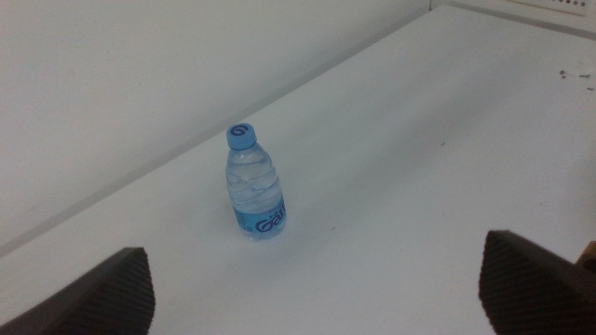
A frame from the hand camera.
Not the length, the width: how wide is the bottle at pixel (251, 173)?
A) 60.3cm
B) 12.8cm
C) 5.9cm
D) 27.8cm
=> C
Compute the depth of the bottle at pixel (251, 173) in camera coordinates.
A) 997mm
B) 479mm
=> B
